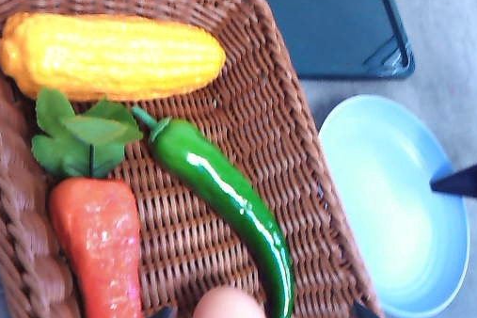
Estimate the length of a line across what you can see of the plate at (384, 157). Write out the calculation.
True size: about 20.7 cm
Opposite edges: (363, 95), (442, 308)
Size in the image = sqrt((442 - 363)^2 + (308 - 95)^2) = 227 px
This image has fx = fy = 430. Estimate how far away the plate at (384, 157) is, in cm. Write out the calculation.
Depth = focal length * true size / size in the image = 430 * 20.7 / 227 = 39.2 cm
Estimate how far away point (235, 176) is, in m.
0.27
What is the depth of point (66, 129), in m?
0.20
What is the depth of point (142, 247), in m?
0.26
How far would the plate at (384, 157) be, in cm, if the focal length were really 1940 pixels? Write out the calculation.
Depth = focal length * true size / size in the image = 1940 * 20.7 / 227 = 176.9 cm
